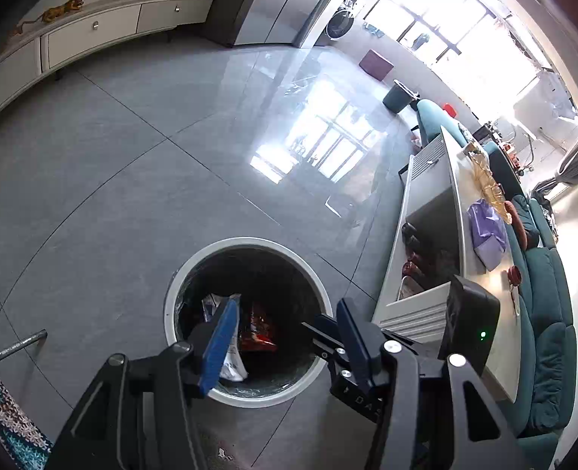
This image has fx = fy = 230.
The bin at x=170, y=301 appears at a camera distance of 10 inches.
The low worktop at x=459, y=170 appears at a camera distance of 26 inches.
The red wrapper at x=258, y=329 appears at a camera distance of 16 inches.
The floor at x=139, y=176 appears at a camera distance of 23 inches.
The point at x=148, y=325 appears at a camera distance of 17 inches.
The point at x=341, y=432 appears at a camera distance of 19 inches.
